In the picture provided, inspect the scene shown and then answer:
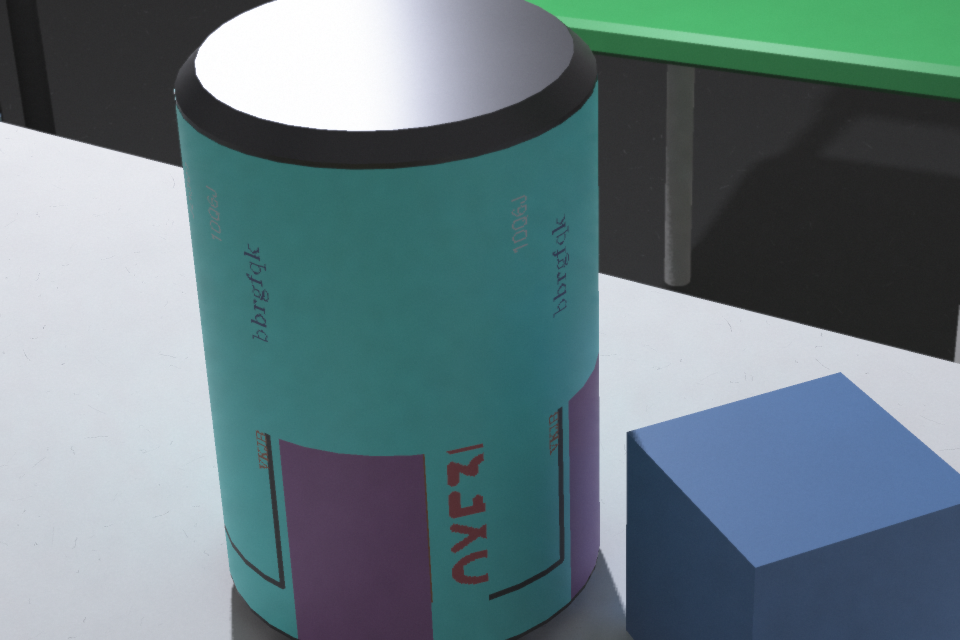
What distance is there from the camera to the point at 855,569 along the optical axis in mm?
348

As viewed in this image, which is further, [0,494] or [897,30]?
[897,30]

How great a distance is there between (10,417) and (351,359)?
145mm

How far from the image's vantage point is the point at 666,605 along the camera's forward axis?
1.231 feet

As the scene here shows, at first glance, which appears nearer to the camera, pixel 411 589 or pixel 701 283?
pixel 411 589

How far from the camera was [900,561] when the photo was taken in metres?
0.352

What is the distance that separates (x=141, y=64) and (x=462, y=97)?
255.6 centimetres

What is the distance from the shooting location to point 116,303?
51.3 centimetres

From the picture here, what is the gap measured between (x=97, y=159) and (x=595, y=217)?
0.251 meters

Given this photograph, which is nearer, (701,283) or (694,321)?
(694,321)

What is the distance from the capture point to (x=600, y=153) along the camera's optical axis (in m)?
2.550

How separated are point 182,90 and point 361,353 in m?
0.055

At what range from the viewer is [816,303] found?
2215 mm

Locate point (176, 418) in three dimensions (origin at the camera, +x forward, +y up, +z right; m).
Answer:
(0.466, -0.022, -0.068)

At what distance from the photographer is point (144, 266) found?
529 mm

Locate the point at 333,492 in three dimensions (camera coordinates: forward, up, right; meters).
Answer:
(0.367, -0.030, -0.026)

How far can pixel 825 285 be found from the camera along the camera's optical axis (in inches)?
88.49

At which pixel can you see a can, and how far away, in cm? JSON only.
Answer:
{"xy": [399, 311], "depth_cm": 34.6}
